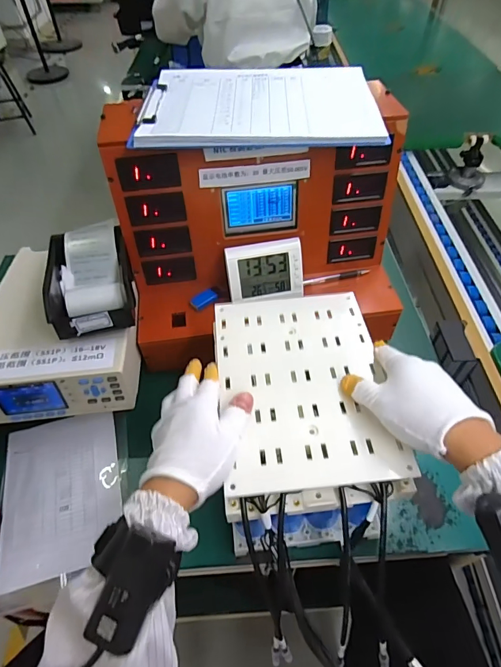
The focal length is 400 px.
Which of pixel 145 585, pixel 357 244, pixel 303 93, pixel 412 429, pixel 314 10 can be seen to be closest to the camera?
pixel 145 585

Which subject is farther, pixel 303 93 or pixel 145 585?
pixel 303 93

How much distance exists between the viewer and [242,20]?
3.665 ft

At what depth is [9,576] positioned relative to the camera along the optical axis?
0.472 m

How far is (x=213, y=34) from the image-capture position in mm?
1154

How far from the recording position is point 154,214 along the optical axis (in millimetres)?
564

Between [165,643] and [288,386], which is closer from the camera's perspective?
[165,643]

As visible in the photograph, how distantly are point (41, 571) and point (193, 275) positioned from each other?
433 millimetres

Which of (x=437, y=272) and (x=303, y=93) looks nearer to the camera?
(x=303, y=93)

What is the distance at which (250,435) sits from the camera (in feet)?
1.262

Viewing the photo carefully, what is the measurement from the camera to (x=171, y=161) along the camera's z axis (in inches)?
20.62

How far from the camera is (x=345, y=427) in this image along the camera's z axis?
1.269 ft

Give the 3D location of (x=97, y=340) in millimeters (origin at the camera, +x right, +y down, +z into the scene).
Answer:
(-205, 9, 540)

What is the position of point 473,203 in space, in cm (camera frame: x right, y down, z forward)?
(84.1, -49.1, 152.4)

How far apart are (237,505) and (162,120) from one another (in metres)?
0.460

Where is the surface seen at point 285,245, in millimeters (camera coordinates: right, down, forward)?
(51, -128, 586)

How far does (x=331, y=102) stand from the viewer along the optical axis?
0.529 meters

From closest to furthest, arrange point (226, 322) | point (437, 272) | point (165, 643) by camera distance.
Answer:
1. point (165, 643)
2. point (226, 322)
3. point (437, 272)

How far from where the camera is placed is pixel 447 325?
705 millimetres

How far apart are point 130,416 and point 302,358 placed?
294mm

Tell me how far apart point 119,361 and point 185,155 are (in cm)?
27.9

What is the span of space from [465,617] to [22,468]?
0.629 meters

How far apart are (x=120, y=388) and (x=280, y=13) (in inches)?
47.39
